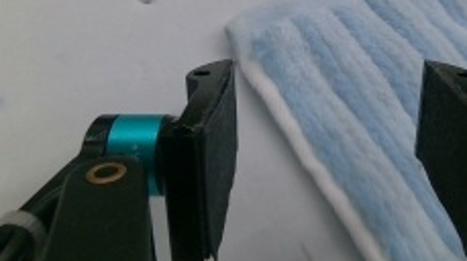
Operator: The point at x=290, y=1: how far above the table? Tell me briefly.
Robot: The point at x=290, y=1 is 0.0 centimetres above the table.
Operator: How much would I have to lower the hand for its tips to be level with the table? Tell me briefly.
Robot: To bring its tips level with the table, the hand must descend 2.9 centimetres.
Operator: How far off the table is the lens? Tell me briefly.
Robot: The camera is 11.9 centimetres above the table.
